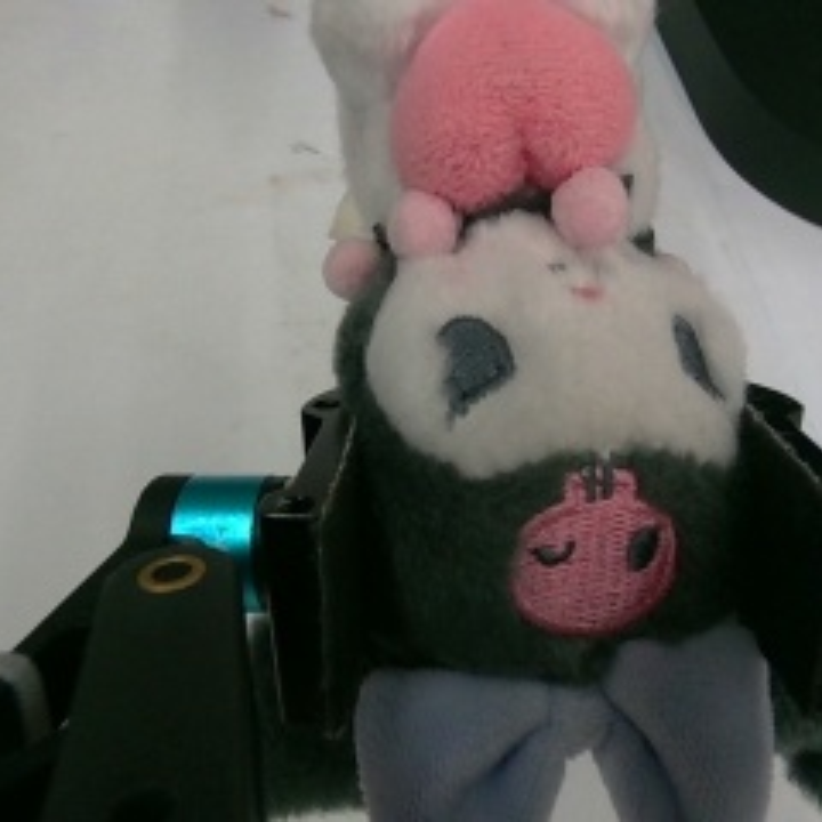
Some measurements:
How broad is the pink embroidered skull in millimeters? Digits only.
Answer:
14
